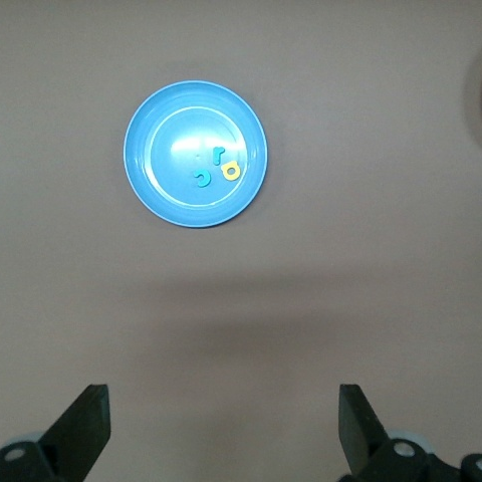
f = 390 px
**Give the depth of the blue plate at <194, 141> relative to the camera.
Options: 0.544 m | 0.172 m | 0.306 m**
0.544 m

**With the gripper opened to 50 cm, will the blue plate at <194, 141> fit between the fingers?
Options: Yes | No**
Yes

